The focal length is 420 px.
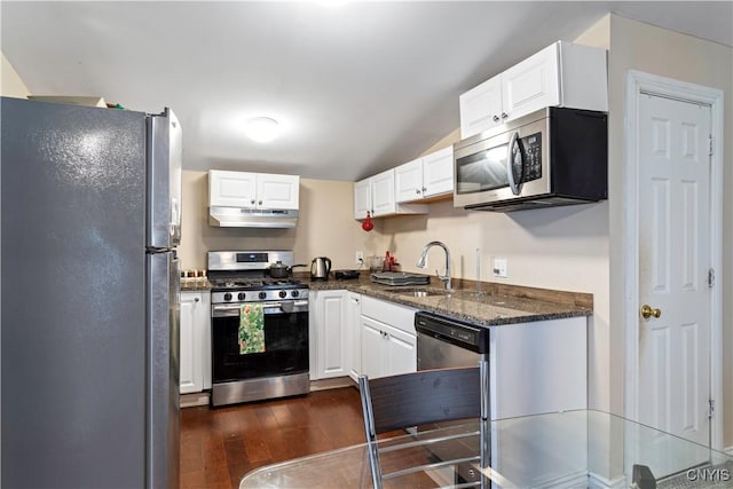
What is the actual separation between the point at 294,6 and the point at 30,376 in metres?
1.88

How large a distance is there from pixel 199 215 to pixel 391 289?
191cm

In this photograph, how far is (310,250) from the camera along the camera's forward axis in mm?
4223

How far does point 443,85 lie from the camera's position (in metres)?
2.70

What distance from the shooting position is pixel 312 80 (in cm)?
267

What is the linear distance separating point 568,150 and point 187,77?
217 cm

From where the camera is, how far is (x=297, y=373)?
3.38 m

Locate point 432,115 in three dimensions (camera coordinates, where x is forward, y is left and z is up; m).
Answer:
(3.09, -0.48, 0.95)

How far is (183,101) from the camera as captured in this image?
9.07 feet

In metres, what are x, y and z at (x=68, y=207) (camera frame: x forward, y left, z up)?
(1.39, 0.99, 0.12)

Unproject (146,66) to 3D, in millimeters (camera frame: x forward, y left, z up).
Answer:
(2398, 1260, 1015)

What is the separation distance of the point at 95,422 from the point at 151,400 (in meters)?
0.18

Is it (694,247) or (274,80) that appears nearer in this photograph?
(694,247)

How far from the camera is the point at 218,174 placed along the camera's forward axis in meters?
3.56

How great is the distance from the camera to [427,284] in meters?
3.47

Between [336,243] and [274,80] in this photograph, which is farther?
[336,243]

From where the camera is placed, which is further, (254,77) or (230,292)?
(230,292)

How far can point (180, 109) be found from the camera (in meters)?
2.85

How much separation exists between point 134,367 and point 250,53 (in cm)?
177

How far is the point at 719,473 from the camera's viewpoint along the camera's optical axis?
1.47 meters

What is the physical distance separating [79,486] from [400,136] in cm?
293

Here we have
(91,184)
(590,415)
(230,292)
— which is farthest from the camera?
(230,292)

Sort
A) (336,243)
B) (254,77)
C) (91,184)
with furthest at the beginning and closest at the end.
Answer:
1. (336,243)
2. (254,77)
3. (91,184)
